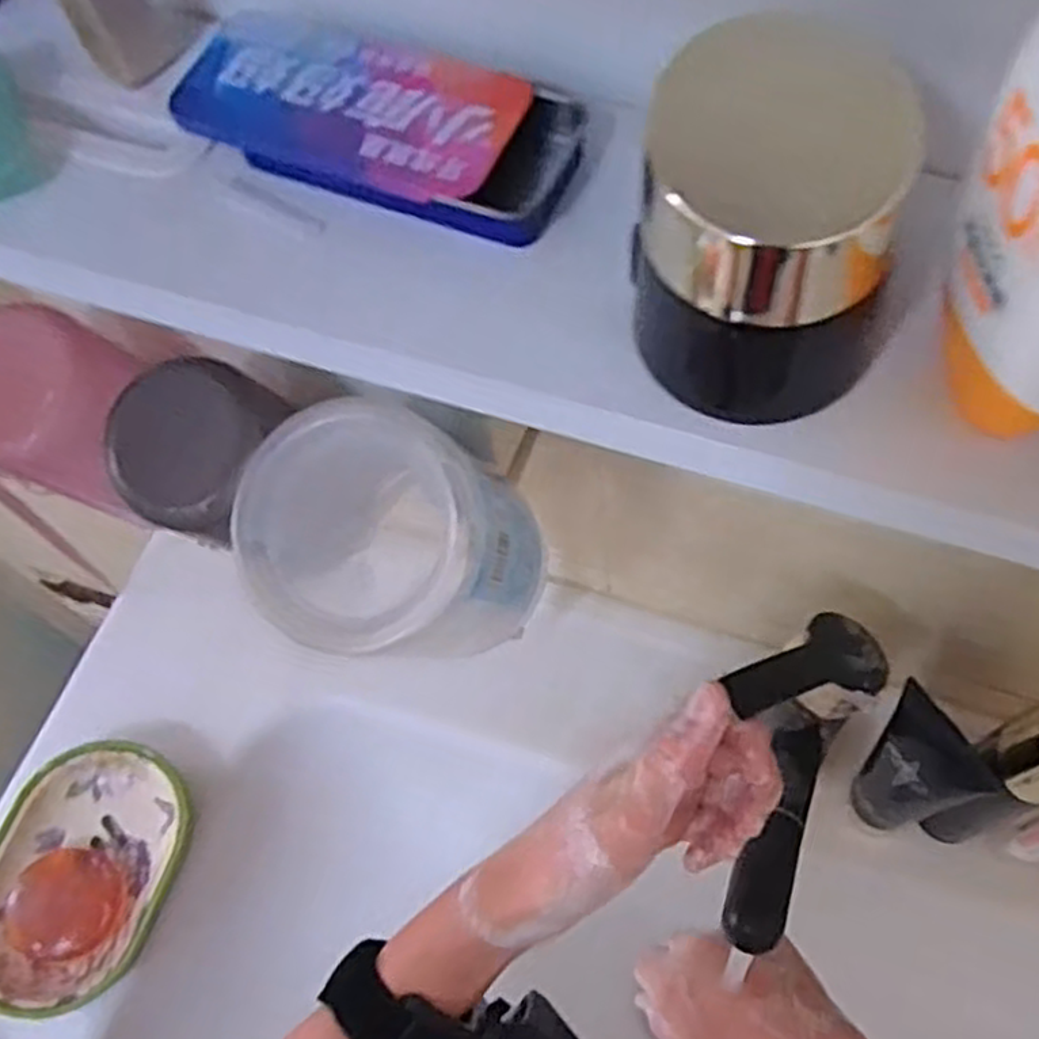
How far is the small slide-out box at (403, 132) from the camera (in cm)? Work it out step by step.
Endpoints: (190, 63), (574, 182)
Physical size ≈ 10.8 cm
Size in the image = √((574 - 190)² + (182 - 63)²) = 402 px
Focal length ≈ 920 px
Distance from the camera = focal length × physical size / size in the image = 920 × 10.8 / 402 = 24.7 cm
